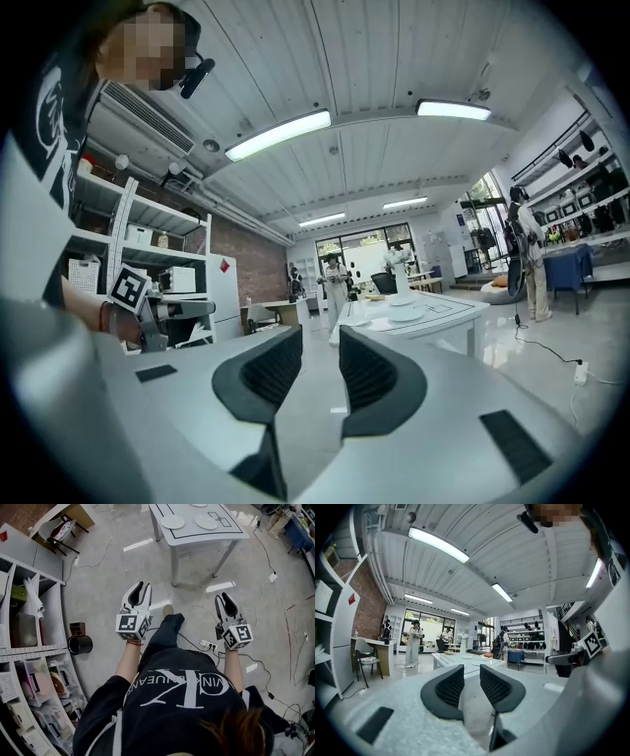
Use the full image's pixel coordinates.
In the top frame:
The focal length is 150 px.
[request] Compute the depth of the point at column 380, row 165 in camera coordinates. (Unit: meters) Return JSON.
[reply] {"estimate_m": 2.4}
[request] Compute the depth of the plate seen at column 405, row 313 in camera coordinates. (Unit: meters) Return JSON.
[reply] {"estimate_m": 0.6}
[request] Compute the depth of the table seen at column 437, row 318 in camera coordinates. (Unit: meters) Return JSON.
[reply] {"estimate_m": 0.4}
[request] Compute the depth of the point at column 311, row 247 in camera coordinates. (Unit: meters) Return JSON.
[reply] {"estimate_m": 4.9}
